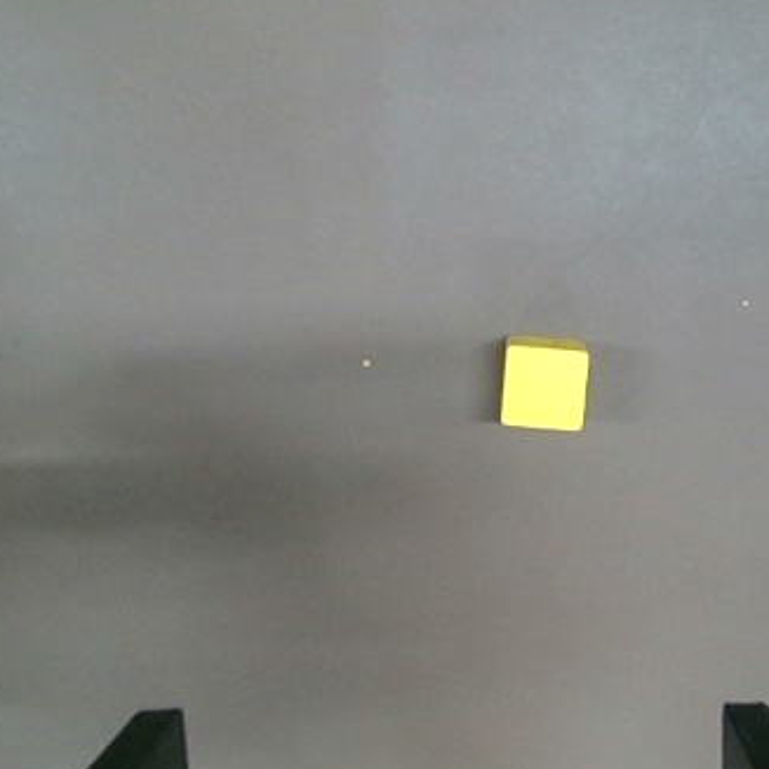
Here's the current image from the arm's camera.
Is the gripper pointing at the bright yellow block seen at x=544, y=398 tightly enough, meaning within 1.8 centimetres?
No
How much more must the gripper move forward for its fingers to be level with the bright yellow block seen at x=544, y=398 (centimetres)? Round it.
38 centimetres
